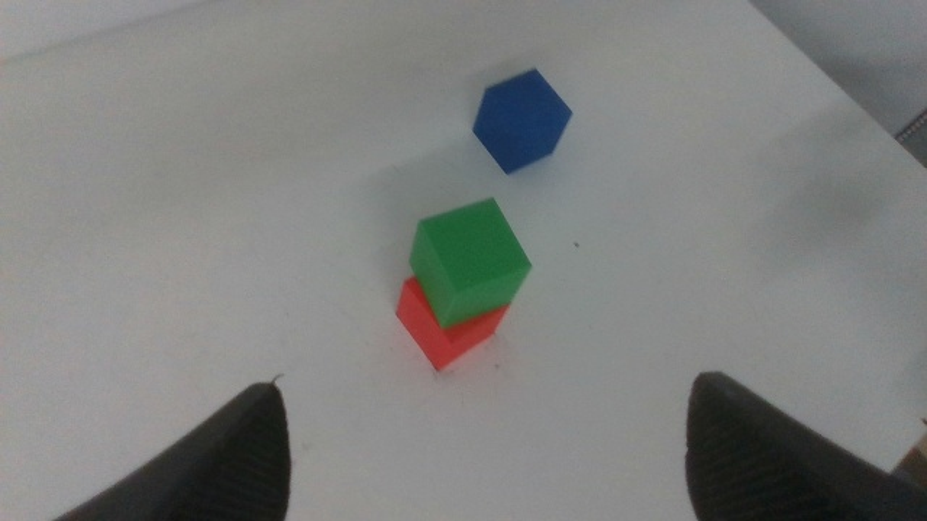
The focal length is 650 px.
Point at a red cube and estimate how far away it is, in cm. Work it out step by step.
Pixel: (438, 332)
Edge pixels: (396, 313), (483, 341)
Apparent size = sqrt((483 - 396)^2 + (341 - 313)^2) = 91 px
Real size: about 6.3 cm
Distance from the camera = focal length * real size / apparent size = 650 * 6.3 / 91 = 45.0 cm
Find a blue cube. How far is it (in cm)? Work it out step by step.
Pixel: (522, 119)
Edge pixels: (484, 147), (555, 92)
Apparent size = sqrt((555 - 484)^2 + (147 - 92)^2) = 90 px
Real size: about 7.5 cm
Distance from the camera = focal length * real size / apparent size = 650 * 7.5 / 90 = 54.2 cm
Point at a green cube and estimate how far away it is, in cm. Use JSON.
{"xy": [467, 258], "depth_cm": 37.0}
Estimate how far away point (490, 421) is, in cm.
44.0
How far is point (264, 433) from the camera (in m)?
0.108
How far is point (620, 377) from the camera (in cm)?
47.4
